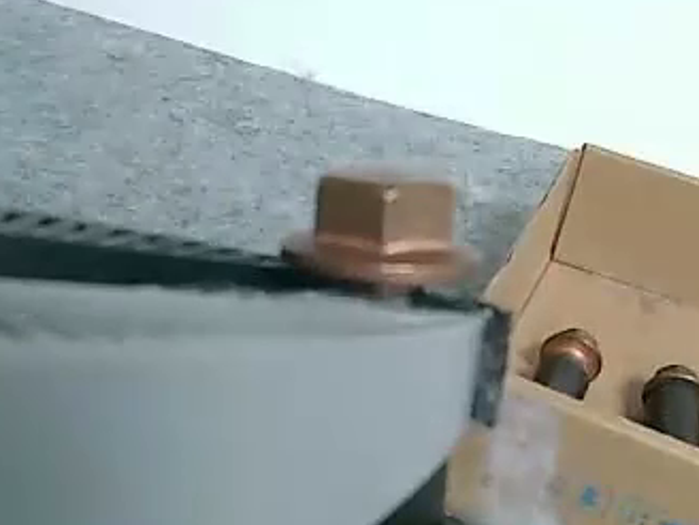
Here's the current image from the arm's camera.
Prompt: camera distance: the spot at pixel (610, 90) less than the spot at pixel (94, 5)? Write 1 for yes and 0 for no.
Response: 1

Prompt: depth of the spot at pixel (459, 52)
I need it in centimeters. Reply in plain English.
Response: 47.1 cm or so.

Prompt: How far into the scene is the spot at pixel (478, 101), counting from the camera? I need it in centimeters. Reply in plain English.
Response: It's about 47.9 cm away.

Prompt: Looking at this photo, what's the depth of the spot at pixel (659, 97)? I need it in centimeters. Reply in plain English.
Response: About 44.8 cm.

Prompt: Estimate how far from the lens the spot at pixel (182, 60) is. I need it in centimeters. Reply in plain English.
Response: I'd say 50.2 cm.

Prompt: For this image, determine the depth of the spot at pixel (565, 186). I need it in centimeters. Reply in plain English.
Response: Roughly 36.2 cm from the viewpoint.

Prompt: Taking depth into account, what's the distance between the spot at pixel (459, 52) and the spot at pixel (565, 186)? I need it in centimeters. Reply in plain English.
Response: Around 13.4 cm.

